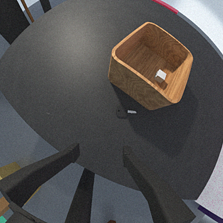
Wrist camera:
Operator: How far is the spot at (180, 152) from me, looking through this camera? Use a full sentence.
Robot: In camera coordinates, the spot at (180, 152) has a depth of 23 centimetres.
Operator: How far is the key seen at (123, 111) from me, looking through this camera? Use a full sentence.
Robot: In camera coordinates, the key seen at (123, 111) has a depth of 22 centimetres.
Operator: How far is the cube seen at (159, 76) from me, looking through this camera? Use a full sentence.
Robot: In camera coordinates, the cube seen at (159, 76) has a depth of 22 centimetres.
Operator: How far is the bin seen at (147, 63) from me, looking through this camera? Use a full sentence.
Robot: In camera coordinates, the bin seen at (147, 63) has a depth of 25 centimetres.
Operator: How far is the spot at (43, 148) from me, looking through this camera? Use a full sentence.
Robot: In camera coordinates, the spot at (43, 148) has a depth of 101 centimetres.
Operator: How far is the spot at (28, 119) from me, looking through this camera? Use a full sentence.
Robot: In camera coordinates, the spot at (28, 119) has a depth of 20 centimetres.
